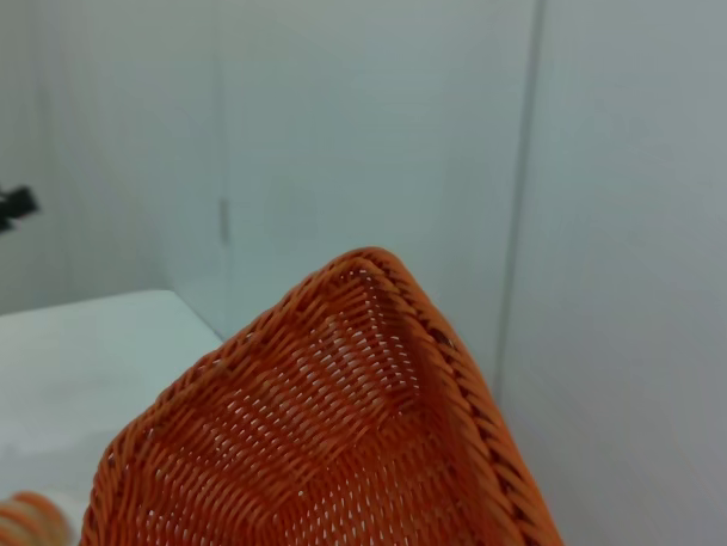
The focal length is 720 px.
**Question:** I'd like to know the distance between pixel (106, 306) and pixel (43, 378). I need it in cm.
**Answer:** about 17.7 cm

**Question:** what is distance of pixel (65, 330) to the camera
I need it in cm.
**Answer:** about 86.2 cm

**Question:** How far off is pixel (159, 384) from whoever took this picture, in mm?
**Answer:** about 746 mm

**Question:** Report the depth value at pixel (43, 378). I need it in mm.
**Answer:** about 760 mm

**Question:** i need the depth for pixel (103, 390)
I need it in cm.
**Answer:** about 73.7 cm

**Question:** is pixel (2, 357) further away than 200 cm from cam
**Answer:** no

